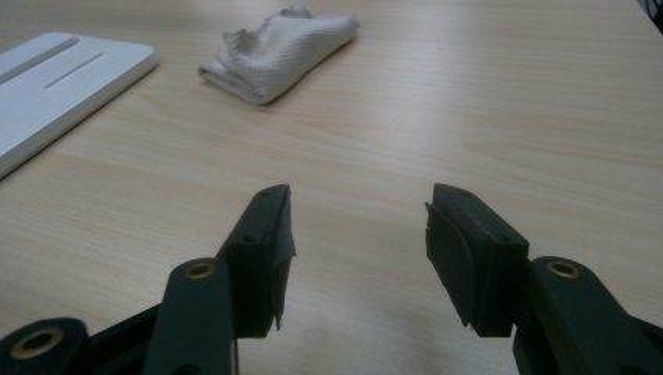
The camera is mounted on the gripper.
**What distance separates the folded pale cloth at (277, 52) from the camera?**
23.3 centimetres

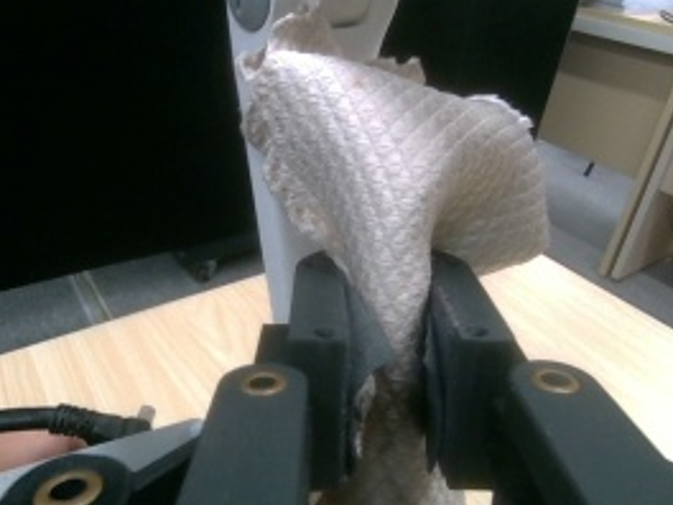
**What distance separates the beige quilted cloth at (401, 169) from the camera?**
8.9 centimetres

